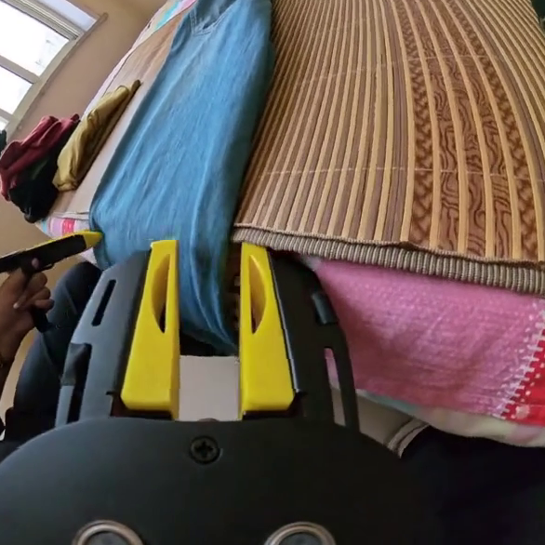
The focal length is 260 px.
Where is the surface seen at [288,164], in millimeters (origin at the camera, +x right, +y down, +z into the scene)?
(12, -65, 152)

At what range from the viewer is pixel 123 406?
5.6cm

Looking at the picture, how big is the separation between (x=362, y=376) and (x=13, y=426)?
1.386 ft

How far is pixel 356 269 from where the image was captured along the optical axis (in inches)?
4.76

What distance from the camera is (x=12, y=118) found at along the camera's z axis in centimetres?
79.5

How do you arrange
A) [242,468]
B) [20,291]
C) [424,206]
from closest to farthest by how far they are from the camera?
[242,468], [424,206], [20,291]

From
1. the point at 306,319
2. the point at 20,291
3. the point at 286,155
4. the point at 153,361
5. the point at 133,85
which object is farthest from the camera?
the point at 133,85

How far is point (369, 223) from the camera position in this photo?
0.393ft

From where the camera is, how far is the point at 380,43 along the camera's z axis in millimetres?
147

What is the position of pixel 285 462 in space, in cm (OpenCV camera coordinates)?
(0.5, 3.9, 4.7)

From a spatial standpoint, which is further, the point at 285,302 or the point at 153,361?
the point at 285,302

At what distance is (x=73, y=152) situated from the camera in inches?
15.59

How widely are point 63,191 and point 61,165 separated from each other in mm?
81

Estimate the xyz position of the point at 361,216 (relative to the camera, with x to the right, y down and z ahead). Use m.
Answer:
(0.044, -0.026, 0.123)

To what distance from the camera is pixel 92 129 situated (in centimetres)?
40.3

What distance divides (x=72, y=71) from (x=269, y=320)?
175.0 cm

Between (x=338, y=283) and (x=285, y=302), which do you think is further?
(x=338, y=283)

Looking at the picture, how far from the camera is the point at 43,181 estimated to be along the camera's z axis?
1.628 ft

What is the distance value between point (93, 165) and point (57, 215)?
0.181 m

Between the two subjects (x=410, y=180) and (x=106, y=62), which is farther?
(x=106, y=62)

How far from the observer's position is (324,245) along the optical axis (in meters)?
0.127

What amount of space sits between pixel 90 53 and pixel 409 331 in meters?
1.856
